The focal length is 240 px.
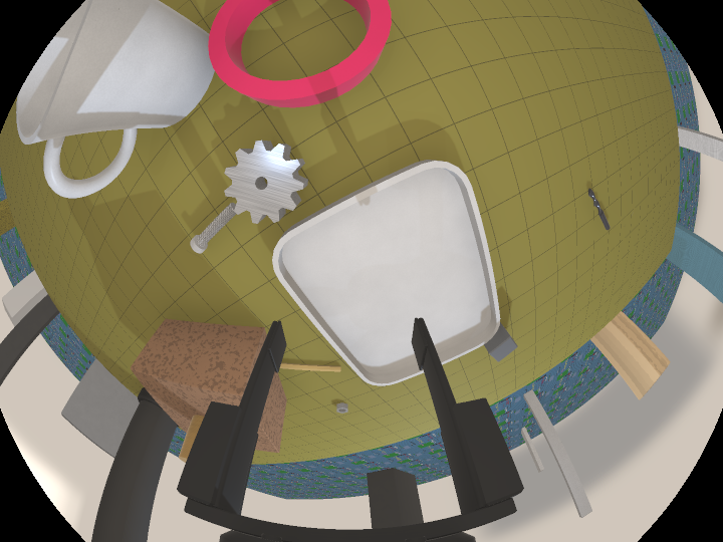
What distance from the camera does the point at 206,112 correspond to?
0.345 feet

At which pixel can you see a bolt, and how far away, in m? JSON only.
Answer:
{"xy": [217, 224], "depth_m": 0.131}

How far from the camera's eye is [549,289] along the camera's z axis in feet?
0.623

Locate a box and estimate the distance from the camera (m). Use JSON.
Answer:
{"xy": [208, 372], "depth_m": 0.134}

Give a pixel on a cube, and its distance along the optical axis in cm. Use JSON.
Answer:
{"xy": [500, 344], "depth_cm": 18.2}

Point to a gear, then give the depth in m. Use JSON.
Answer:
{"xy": [276, 178], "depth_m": 0.116}

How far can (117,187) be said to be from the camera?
114mm

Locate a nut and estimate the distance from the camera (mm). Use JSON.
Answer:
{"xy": [341, 408], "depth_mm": 238}

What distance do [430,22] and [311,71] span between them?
82mm

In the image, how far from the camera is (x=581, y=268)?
0.182m

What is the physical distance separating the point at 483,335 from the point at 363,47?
9.19 inches

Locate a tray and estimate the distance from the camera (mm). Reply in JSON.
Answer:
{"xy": [395, 271], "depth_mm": 164}

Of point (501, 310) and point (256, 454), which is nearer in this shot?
point (501, 310)

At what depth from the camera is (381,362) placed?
0.683 feet

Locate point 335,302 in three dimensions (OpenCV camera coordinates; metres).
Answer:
(-0.019, 0.023, 0.173)

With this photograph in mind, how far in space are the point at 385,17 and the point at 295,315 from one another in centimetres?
20.4

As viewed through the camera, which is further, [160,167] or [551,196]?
[551,196]

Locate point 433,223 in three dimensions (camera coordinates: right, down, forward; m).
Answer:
(0.046, -0.031, 0.149)

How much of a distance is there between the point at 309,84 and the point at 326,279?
0.395 ft

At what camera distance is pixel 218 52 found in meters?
0.072

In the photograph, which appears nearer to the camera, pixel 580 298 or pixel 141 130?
pixel 141 130

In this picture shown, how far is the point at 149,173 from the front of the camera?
0.116 meters

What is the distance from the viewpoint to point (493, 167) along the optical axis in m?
0.135
